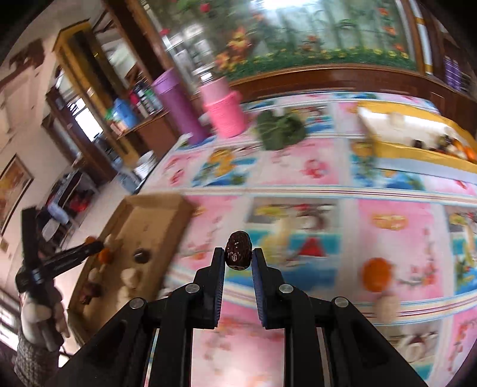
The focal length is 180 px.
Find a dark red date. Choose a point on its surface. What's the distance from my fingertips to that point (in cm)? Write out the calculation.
Where the fingertips would meet: at (237, 255), depth: about 12.9 cm
Dark red date: at (237, 251), depth: about 13.1 cm
Forward = object depth - fingertip depth = 13.1 - 12.9 = 0.2 cm
Right of the fingertips: about 0.0 cm
Down from the fingertips: about -0.3 cm
Distance = sqrt(forward^2 + right^2 + down^2) = sqrt(0.2^2 + 0.0^2 + (-0.3)^2) = 0.4 cm
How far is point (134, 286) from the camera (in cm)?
22.5
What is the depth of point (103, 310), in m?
0.219
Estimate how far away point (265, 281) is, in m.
0.081
